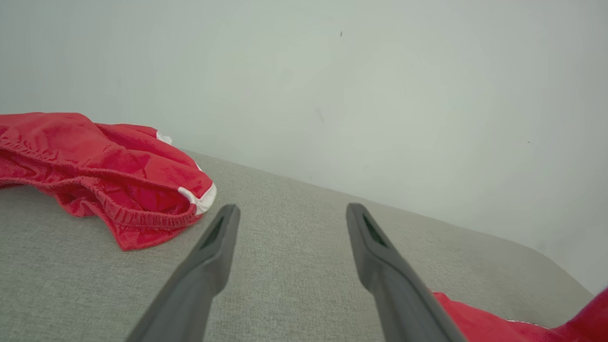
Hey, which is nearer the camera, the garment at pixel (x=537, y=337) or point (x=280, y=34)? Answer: The garment at pixel (x=537, y=337)
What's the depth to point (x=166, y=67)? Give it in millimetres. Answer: ~527 mm
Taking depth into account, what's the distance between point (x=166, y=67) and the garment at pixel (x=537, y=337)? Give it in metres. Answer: ~0.695 m
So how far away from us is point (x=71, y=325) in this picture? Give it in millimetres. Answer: ~142 mm
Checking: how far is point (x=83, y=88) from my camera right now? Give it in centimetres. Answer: ~52.1 cm
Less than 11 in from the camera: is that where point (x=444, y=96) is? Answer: No
